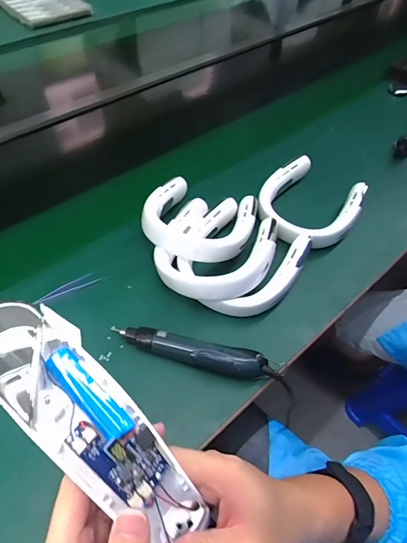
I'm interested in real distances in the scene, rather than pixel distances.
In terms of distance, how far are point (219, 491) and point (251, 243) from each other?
1.486ft

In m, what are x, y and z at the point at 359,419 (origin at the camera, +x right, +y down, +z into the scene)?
(0.562, 0.534, 1.330)

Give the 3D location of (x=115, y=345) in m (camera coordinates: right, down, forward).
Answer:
(-0.134, 0.112, 0.562)

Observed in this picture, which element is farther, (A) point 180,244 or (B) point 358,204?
(B) point 358,204

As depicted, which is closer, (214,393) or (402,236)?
(214,393)

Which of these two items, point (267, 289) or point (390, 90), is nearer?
point (267, 289)

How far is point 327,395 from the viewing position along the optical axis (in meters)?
1.454

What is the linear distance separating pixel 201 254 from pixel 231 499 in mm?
426

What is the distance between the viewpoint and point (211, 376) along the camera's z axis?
1.747ft

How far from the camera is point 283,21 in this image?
2.055m

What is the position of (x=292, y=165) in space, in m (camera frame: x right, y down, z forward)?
(0.186, -0.221, 0.773)

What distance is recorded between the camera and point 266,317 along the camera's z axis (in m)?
0.633

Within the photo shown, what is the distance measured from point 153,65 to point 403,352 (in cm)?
209.4

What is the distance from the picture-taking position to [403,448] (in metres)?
0.373

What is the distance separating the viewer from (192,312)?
2.013ft

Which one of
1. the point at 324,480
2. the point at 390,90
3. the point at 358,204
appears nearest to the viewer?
the point at 324,480

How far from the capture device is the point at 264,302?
0.611 meters

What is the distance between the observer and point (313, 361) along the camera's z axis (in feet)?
4.932

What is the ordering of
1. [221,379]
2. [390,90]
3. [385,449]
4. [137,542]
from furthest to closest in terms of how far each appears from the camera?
[390,90] > [221,379] > [385,449] > [137,542]

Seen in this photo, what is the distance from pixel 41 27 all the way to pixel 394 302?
143.3 cm

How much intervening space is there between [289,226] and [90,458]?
54.0 cm

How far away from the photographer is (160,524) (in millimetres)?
240

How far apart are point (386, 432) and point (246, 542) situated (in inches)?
48.27
